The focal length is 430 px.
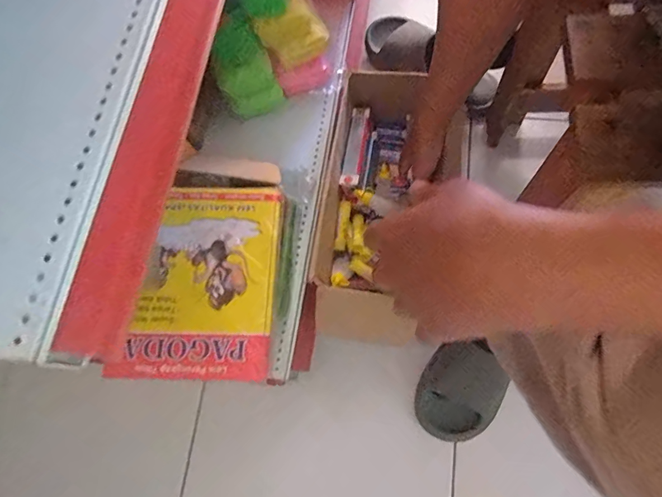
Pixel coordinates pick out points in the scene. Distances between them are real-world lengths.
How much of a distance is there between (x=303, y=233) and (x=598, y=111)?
1.378ft

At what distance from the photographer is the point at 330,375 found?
852 millimetres

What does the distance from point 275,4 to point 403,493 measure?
766 millimetres

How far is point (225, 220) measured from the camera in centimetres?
52.2

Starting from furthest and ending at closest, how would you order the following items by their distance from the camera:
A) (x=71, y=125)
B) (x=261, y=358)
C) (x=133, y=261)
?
(x=71, y=125), (x=261, y=358), (x=133, y=261)

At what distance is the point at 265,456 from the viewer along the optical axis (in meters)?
0.77

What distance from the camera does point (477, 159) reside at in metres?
0.76

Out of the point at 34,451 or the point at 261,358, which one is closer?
the point at 261,358

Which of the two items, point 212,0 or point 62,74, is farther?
point 62,74

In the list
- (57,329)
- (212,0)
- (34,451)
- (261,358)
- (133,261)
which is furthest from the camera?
(34,451)

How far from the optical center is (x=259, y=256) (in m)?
0.51

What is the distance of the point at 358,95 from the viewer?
2.442ft

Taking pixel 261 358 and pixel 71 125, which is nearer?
pixel 261 358

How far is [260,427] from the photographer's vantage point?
31.76 inches

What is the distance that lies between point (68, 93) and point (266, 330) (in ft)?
1.17

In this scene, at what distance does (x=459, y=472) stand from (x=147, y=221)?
577 millimetres

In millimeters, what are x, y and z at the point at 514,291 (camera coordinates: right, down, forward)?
(83, 19, 185)

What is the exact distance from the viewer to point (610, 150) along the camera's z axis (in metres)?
0.33

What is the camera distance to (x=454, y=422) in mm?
613

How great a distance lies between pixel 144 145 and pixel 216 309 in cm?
22.3

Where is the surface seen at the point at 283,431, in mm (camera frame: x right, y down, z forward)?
(-86, 338, 803)

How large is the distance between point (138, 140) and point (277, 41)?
0.40 m

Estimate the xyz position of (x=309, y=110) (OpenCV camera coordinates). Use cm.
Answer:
(-3.4, -22.5, 70.4)
